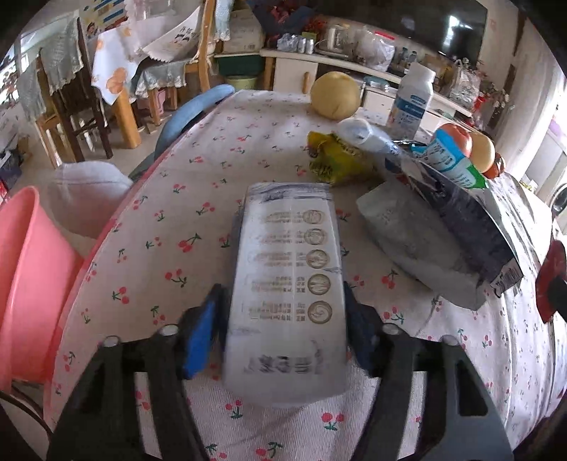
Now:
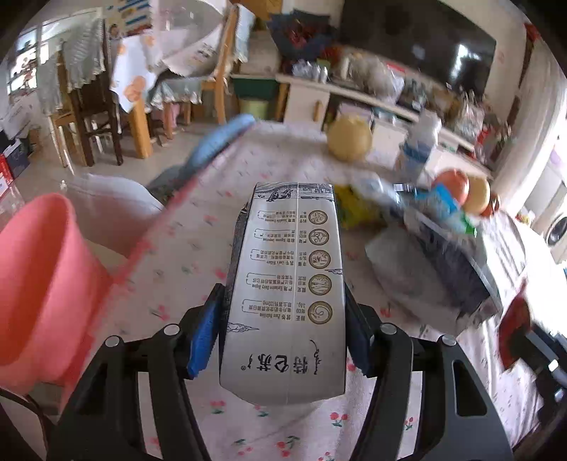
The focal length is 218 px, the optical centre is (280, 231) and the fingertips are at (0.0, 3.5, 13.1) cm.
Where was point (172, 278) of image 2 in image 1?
[136, 255]
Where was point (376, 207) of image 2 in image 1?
[368, 158]
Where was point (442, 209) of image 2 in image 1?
[446, 158]
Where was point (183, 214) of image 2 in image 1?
[151, 186]
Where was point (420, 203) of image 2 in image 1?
[419, 155]
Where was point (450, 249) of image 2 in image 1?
[462, 200]
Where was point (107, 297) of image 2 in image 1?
[75, 284]
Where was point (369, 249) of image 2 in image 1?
[361, 203]
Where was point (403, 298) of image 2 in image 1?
[407, 262]
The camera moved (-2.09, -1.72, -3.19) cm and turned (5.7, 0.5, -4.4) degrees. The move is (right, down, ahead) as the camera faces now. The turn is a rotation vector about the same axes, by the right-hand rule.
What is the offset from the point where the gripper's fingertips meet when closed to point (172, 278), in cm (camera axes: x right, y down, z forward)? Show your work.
Same point in image 1: (136, 255)
Lens distortion: too large to triangulate
Estimated depth ~ 17.1 cm
Right of the camera ~ -9.4 cm
Down from the camera ~ 4.1 cm
Offset = (right, down, depth) - fingertips = (-9.4, 4.1, 17.1) - (0.0, 3.5, 13.1) = (-9.4, 0.6, 4.0) cm
Between the fingers? no
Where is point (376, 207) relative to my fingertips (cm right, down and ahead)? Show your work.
Same point in image 1: (368, 158)
Lens distortion: too large to triangulate
Estimated depth ~ 20.9 cm
Right of the camera ~ 9.9 cm
Down from the camera ~ -2.4 cm
Offset = (right, down, depth) - fingertips = (9.9, -2.4, 20.9) - (0.0, 3.5, 13.1) = (9.9, -5.9, 7.8) cm
Between the fingers? no
